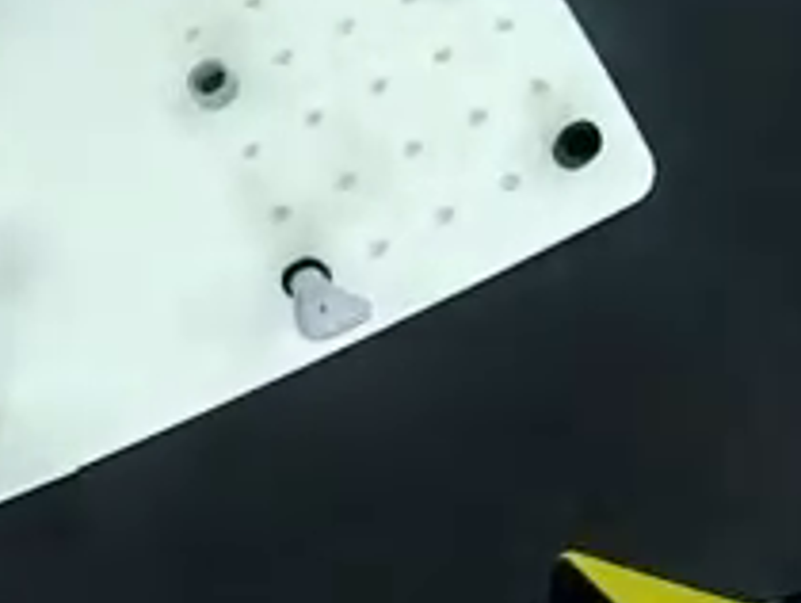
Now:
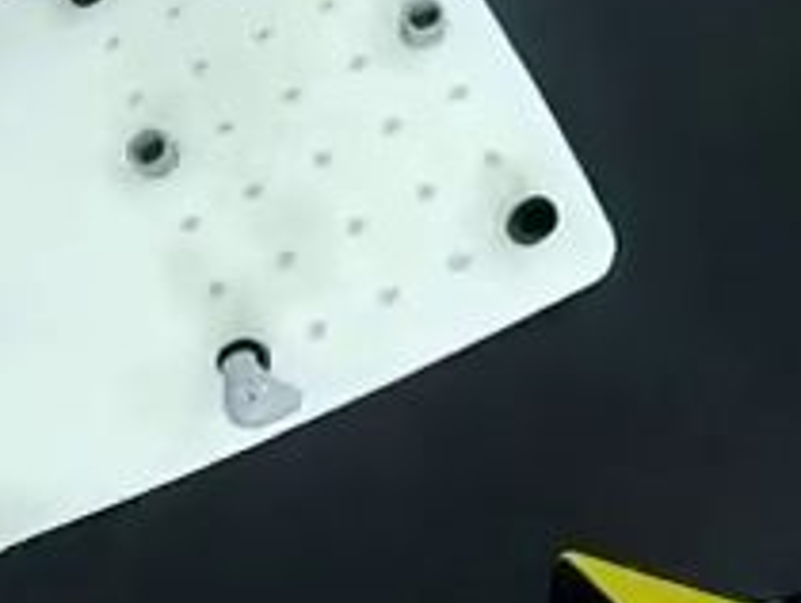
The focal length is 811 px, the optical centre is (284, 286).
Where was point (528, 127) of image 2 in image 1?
[571, 58]
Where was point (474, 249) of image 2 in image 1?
[524, 171]
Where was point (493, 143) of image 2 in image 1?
[540, 71]
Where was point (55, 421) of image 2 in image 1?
[122, 344]
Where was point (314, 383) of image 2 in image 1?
[380, 296]
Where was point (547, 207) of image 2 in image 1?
[591, 132]
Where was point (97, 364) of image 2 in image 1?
[163, 287]
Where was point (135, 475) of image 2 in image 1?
[201, 392]
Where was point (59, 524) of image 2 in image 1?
[130, 443]
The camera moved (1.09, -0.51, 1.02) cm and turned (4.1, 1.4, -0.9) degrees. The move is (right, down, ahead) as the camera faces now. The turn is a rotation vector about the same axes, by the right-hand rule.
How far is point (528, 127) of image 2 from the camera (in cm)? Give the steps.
Match in image 1: (571, 58)
Lens distortion: too large to triangulate
Estimated depth: about 20.4 cm
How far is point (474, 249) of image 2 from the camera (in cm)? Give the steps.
Match in image 1: (524, 171)
Lens distortion: too large to triangulate
Estimated depth: about 20.2 cm
